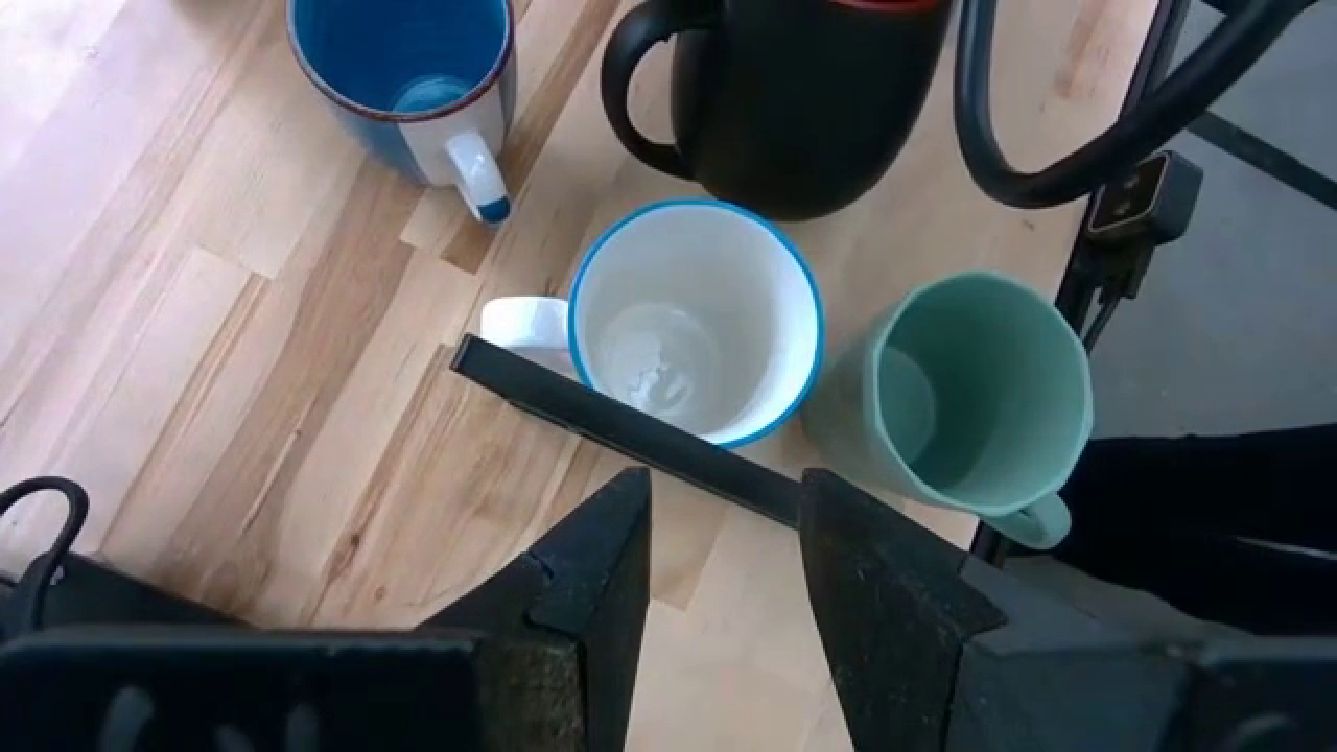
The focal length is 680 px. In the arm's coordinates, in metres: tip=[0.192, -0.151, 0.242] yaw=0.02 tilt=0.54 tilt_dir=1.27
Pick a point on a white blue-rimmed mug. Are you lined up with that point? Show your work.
White blue-rimmed mug: at (690, 322)
Where the gripper would land: (606, 492)
Error right in the picture ≈ 0.035 m
Error up in the picture ≈ 0.080 m
Picture right, in the arm's axes = (cos(yaw), sin(yaw)) = (cos(0.02), sin(0.02)) = (1.000, 0.020)
Picture up, in the arm's axes = (-sin(yaw), cos(yaw)) = (-0.020, 1.000)
Move = error right · picture right + error up · picture up = 0.035 · (1.000, 0.020) + 0.080 · (-0.020, 1.000) = (0.033, 0.081) m
Target = tip + move = (0.192, -0.151) + (0.033, 0.081) = (0.225, -0.070) m
Length of the move = √(0.033² + 0.081²) = 0.087 m
Lined up (within 0.02 m)? 0.087 ≥ 0.02, so no
